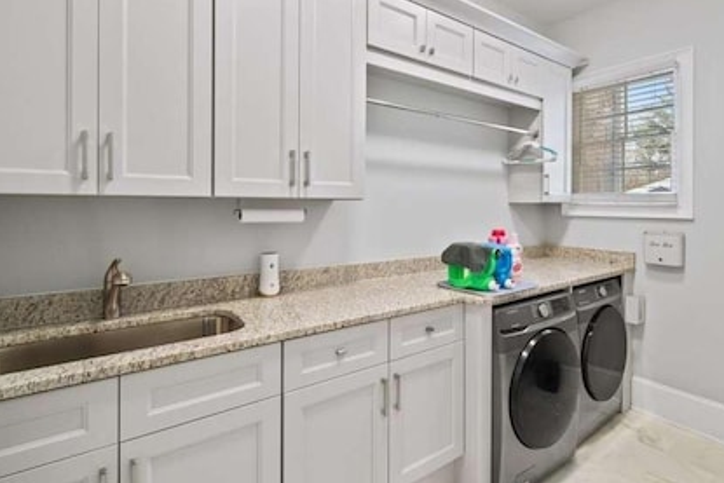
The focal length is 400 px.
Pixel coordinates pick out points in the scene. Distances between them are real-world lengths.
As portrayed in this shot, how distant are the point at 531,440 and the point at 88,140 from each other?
6.79 ft

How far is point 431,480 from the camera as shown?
70.3 inches

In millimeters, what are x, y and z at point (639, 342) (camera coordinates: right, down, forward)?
(1833, 658, 2445)

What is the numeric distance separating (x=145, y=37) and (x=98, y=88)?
228 mm

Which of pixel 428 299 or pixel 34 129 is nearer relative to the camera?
pixel 34 129

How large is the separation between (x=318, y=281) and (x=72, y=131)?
1.15m

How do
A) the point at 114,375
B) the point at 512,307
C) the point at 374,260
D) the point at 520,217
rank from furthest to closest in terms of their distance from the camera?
the point at 520,217, the point at 374,260, the point at 512,307, the point at 114,375

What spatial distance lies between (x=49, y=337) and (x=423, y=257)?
172 centimetres

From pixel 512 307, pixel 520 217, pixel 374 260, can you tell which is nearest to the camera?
pixel 512 307

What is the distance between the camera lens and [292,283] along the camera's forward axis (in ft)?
6.62

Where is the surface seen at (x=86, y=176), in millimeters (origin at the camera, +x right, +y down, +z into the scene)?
(-836, -209, 1360)

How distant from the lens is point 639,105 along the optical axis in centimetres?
237

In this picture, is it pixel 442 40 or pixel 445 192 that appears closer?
pixel 442 40

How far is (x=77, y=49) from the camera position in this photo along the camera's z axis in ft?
4.28

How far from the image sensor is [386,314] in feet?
5.05

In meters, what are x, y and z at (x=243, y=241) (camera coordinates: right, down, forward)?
(-0.52, -0.01, 1.92)

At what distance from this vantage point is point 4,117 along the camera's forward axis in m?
1.26

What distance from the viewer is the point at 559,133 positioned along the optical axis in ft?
8.57

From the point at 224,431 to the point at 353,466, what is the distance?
1.70 ft

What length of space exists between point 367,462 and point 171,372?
0.80 meters

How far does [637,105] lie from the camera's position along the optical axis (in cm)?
238

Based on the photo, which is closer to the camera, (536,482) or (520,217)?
(536,482)

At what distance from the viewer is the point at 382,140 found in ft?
7.38
